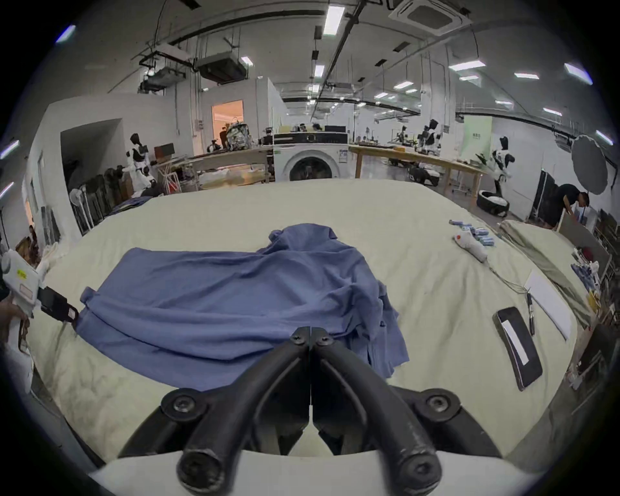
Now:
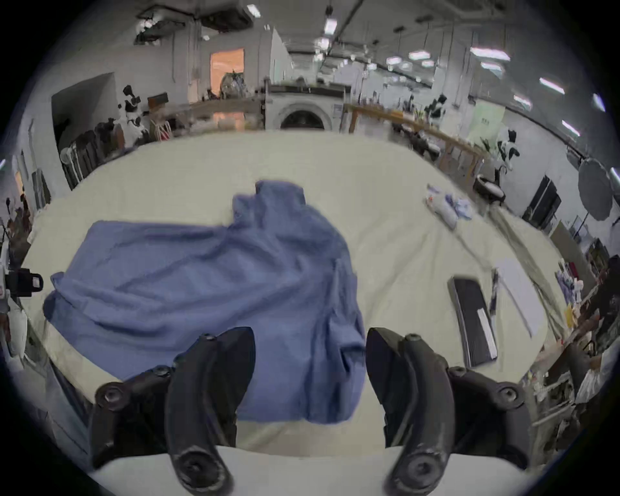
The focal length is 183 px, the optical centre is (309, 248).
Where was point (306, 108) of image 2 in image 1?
[313, 155]
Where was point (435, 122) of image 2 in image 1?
[431, 149]
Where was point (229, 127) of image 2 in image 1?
[237, 177]
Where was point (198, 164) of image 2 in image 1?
[219, 221]
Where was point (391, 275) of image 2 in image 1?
[448, 325]
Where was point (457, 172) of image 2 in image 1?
[459, 192]
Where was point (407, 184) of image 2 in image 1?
[432, 224]
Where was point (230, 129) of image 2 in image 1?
[239, 179]
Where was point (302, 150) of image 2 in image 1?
[323, 201]
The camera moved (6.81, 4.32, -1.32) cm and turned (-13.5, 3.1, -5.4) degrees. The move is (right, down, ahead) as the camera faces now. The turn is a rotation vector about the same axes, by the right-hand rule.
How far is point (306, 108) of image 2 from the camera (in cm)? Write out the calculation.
In image 1: (313, 155)
Lens distortion: too large to triangulate
Depth by eye ≈ 112.9 cm
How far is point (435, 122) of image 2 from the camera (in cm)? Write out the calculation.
In image 1: (431, 149)
Lens distortion: too large to triangulate
Depth by eye ≈ 269.9 cm
